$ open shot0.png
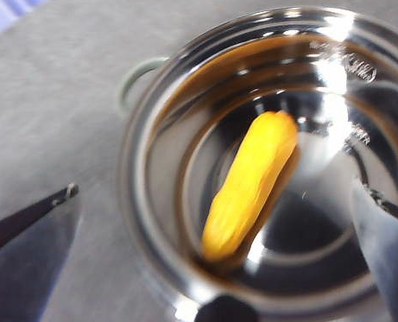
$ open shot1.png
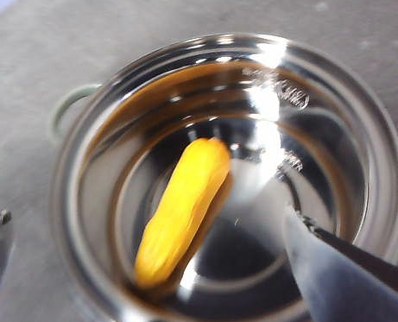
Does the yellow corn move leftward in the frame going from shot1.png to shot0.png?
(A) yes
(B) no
(B) no
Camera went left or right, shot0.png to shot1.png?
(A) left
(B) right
(B) right
